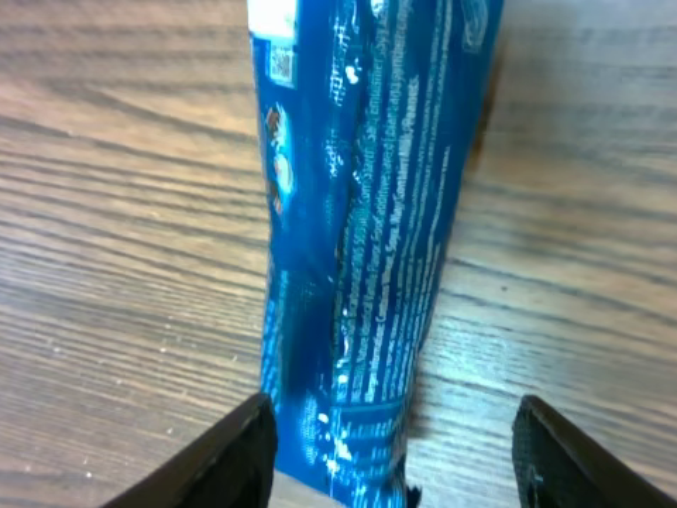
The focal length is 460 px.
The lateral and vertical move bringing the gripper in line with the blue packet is 0.3 centimetres to the left and 6.8 centimetres up.
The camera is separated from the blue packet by 7.6 centimetres.
